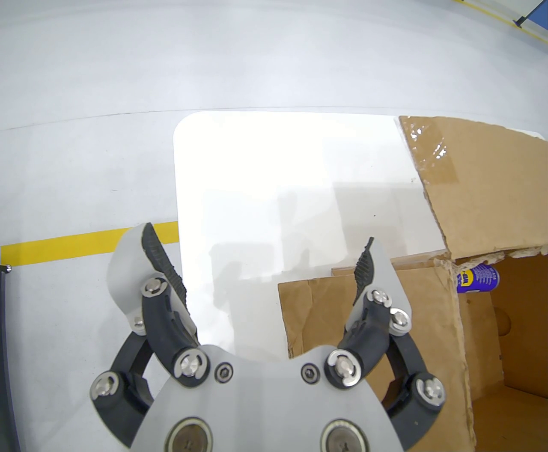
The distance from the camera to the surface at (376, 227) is 12.4 inches.
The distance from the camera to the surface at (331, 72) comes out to 51.6 inches.
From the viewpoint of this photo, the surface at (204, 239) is 10.3 inches away.
